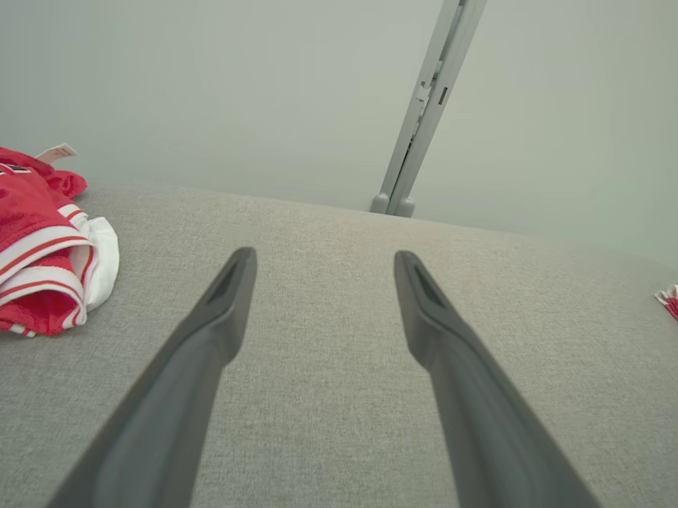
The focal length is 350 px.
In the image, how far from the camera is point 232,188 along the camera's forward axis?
0.783 metres

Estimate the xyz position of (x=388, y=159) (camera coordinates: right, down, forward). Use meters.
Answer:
(0.112, -0.219, 0.791)

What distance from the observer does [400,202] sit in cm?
86.0

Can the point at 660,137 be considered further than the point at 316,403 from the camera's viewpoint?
Yes

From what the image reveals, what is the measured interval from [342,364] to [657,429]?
0.883 ft

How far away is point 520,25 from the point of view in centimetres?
65.2

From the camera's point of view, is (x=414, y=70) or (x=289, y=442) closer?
(x=289, y=442)

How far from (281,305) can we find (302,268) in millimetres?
56

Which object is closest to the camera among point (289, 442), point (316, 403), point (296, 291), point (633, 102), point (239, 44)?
point (289, 442)

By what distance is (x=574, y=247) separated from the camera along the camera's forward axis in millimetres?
552

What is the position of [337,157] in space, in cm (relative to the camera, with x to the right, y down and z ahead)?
(-0.4, -21.9, 77.3)

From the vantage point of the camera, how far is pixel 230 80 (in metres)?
0.646

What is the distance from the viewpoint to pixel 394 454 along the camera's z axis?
222mm

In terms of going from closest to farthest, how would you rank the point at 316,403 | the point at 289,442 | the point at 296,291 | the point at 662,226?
the point at 289,442, the point at 316,403, the point at 296,291, the point at 662,226

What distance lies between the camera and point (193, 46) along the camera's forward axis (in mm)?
602

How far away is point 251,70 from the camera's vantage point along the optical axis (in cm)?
64.2

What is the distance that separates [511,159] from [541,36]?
25.3 centimetres

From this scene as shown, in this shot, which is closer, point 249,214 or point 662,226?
point 249,214

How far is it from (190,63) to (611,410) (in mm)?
778

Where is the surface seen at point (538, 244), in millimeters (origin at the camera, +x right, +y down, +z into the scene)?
(296, -15, 528)

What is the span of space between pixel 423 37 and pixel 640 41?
45.0 centimetres

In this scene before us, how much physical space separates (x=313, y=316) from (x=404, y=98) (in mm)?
587

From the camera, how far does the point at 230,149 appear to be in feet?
2.400
